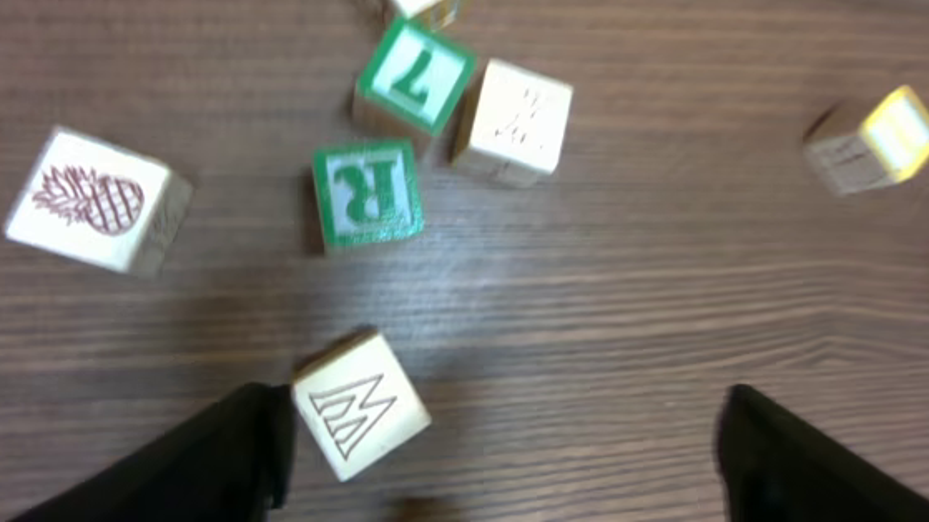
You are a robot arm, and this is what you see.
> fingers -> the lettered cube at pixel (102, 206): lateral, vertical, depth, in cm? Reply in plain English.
The fingertips need to go 10.0 centimetres to the left, 1.4 centimetres up and 5.7 centimetres forward.
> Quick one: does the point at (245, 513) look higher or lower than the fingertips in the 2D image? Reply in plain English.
The point at (245, 513) is lower in the 2D image.
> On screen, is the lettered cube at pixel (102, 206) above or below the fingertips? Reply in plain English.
In the image, the lettered cube at pixel (102, 206) is above the fingertips.
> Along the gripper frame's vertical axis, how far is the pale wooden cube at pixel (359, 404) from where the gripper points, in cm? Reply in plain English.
The up/down offset of the pale wooden cube at pixel (359, 404) from the tool axis, in gripper coordinates, is 4.3 centimetres down.
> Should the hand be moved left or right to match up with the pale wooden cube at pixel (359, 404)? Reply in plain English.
My answer: left.
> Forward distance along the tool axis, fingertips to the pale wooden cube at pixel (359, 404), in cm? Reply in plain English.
4.6 centimetres ahead.
